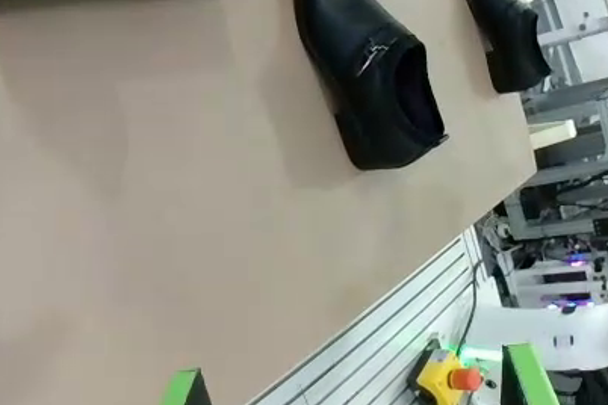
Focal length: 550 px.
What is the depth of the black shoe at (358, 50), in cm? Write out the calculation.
True size: about 10.1 cm
Edges: (317, 67), (407, 31)
Apparent size = sqrt((407 - 317)^2 + (67 - 31)^2) = 97 px
Depth = focal length * true size / apparent size = 550 * 10.1 / 97 = 57.3 cm
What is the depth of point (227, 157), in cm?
47.0
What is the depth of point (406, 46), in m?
0.53
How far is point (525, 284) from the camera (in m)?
2.79
